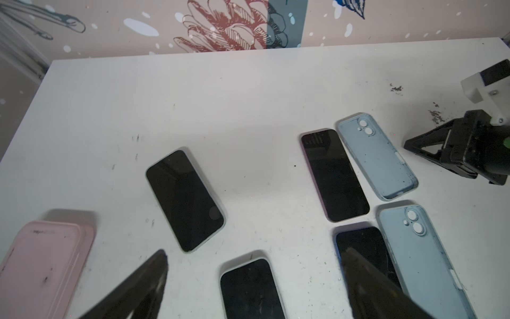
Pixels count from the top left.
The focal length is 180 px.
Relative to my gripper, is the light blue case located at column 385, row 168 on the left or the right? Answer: right
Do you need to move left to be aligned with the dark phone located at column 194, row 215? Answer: yes
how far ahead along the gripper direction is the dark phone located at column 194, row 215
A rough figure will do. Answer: roughly 14cm
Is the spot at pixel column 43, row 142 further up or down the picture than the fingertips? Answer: up
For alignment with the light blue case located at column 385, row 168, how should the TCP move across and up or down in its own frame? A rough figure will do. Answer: right by 23cm; down by 7cm
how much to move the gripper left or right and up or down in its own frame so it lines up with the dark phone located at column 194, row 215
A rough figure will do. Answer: left by 9cm; down by 11cm
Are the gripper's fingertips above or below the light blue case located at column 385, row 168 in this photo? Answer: below
